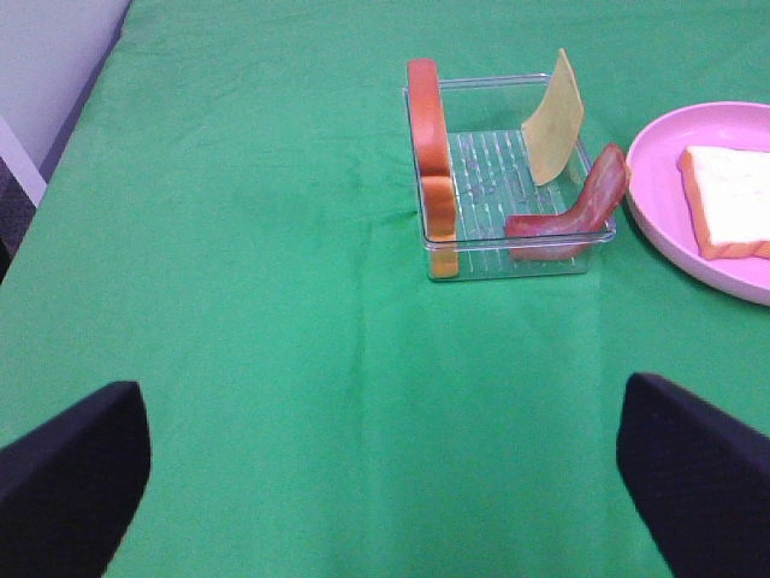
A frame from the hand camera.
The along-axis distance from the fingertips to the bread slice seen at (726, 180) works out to 13.6 inches.
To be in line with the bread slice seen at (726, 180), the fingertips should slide 10.6 inches right.
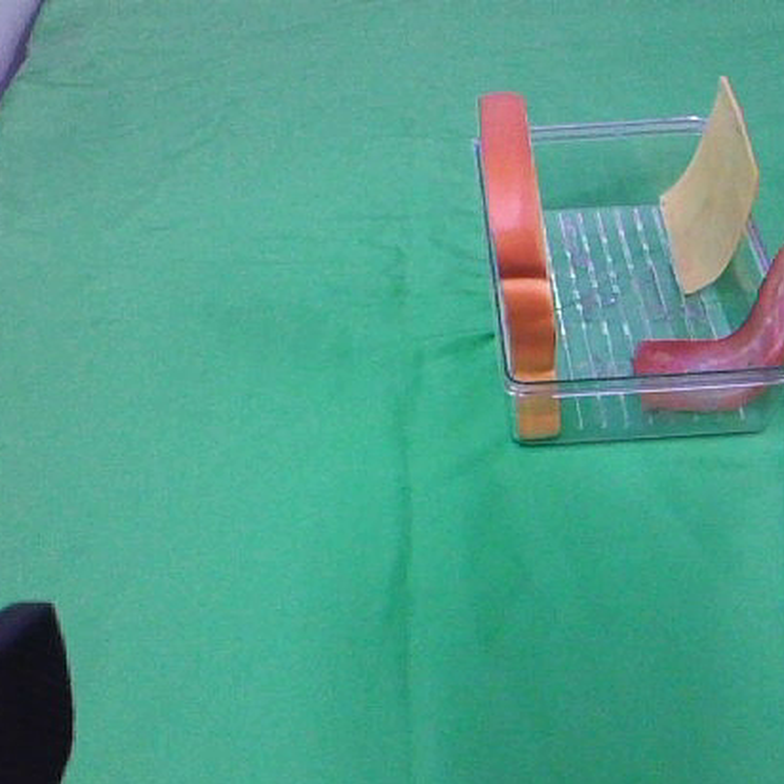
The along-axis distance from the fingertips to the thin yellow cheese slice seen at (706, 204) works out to 15.7 inches.
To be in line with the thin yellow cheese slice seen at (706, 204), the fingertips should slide 5.8 inches right.
